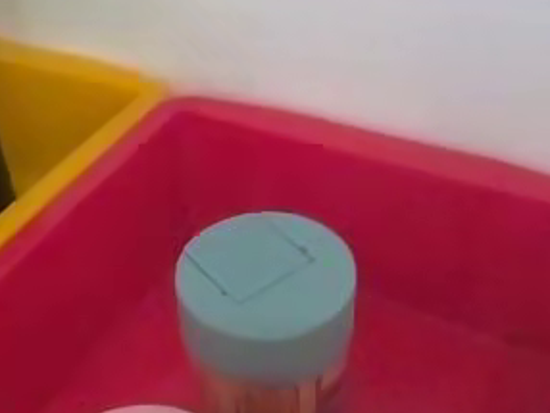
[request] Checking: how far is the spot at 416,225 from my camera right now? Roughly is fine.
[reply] About 27 centimeters
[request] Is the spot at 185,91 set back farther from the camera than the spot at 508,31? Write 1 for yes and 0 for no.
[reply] 1
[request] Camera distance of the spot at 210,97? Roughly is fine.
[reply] About 31 centimeters
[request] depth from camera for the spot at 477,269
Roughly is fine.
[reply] About 27 centimeters
